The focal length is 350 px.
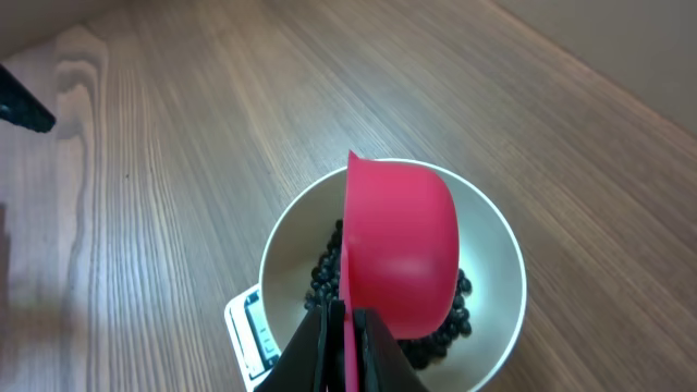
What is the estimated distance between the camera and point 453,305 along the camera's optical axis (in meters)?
0.265

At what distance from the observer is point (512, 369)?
27.3cm

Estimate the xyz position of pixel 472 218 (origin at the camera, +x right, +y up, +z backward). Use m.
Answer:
(0.090, -0.016, -0.251)

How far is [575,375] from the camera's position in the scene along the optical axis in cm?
26.4

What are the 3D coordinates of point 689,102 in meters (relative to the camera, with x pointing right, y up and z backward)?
(0.327, 0.088, -0.332)

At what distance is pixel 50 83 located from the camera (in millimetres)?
608

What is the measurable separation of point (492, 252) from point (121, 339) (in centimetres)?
35.4

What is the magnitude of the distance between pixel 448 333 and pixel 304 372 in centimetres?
22.0

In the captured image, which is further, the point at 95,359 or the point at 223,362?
the point at 95,359

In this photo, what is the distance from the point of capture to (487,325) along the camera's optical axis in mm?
239

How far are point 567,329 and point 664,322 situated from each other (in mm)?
70

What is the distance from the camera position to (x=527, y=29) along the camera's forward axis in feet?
1.495

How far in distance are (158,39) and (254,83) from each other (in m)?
0.251

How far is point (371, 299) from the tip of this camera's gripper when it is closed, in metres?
0.030

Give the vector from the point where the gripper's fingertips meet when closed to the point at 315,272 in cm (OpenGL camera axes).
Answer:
(-2.4, -2.9, -19.6)

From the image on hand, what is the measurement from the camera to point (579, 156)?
353mm

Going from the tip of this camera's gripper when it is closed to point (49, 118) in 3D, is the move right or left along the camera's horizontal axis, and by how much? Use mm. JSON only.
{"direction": "left", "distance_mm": 140}

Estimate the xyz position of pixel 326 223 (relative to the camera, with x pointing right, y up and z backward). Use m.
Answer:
(-0.015, -0.024, -0.293)

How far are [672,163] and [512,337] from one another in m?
0.280

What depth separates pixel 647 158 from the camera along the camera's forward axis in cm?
33.8

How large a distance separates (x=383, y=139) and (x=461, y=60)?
0.156 metres

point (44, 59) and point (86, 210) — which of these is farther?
point (44, 59)

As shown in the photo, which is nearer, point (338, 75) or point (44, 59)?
point (338, 75)

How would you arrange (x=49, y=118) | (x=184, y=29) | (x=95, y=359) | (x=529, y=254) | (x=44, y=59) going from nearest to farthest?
(x=49, y=118) → (x=529, y=254) → (x=95, y=359) → (x=184, y=29) → (x=44, y=59)

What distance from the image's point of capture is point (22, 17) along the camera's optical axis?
26.01 inches

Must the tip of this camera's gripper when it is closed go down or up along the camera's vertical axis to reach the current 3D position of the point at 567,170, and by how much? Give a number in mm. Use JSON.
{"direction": "up", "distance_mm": 59}

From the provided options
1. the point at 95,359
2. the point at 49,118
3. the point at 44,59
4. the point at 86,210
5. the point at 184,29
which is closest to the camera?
the point at 49,118
